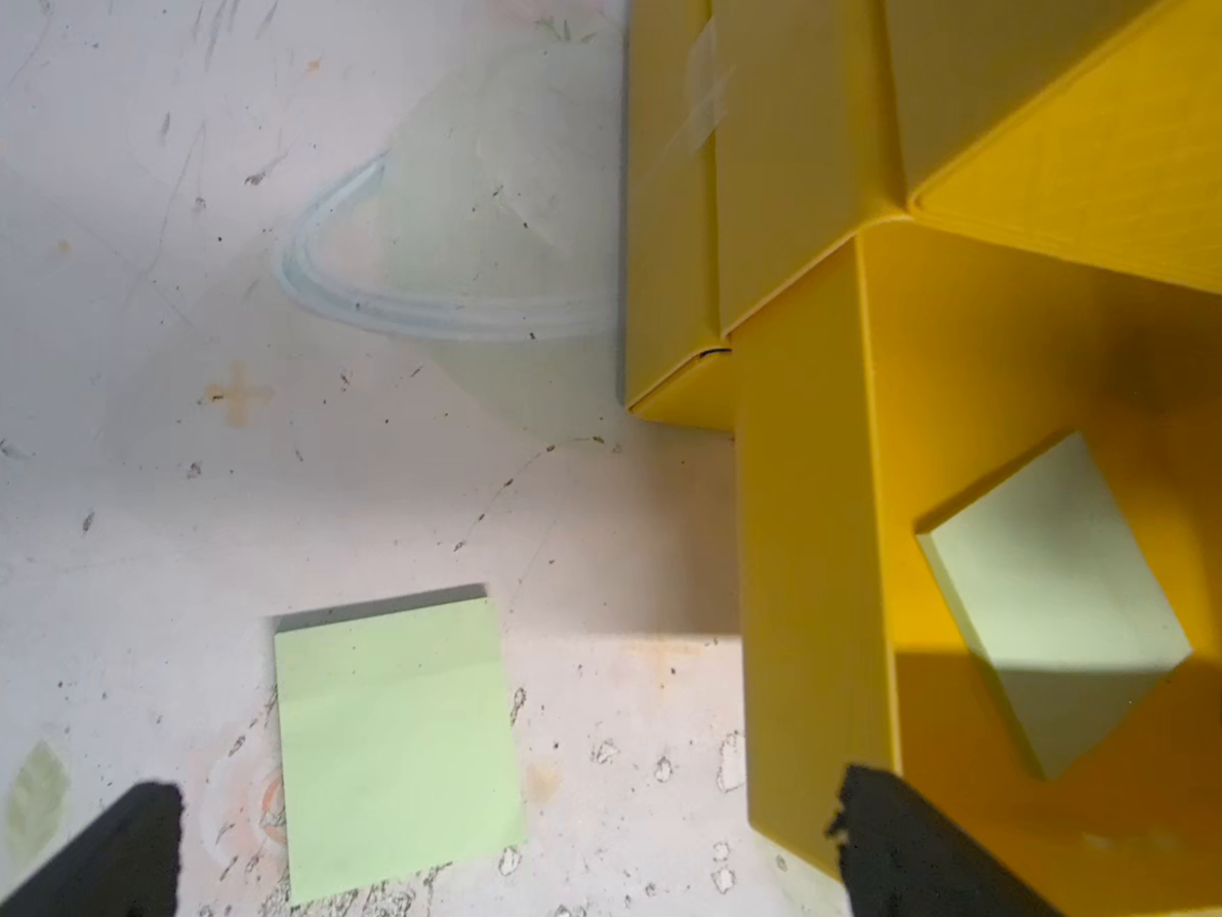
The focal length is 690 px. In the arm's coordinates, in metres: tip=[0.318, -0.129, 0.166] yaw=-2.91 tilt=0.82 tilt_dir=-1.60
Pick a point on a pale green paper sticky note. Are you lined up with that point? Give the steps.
Pale green paper sticky note: pixel (399, 755)
Where the gripper would land, going straight down: (391, 696)
Gap right in the image ≈ 0.003 m
Gap up in the image ≈ -0.017 m
Image right, in the arm's axes = (cos(yaw), sin(yaw)) = (cos(-2.91), sin(-2.91)) = (-0.973, -0.230)
Image up, in the arm's axes = (-sin(yaw), cos(yaw)) = (0.230, -0.973)
Move = gap right * image right + gap up * image up = 0.003 * (-0.973, -0.230) + (-0.017) * (0.230, -0.973) = (-0.007, 0.016) m
New position = tip + move = (0.318, -0.129) + (-0.007, 0.016) = (0.311, -0.113) m
Distance to move = sqrt((-0.007)^2 + 0.016^2) = 0.017 m
Lined up (within 0.02 m)? 0.017 < 0.02, so yes
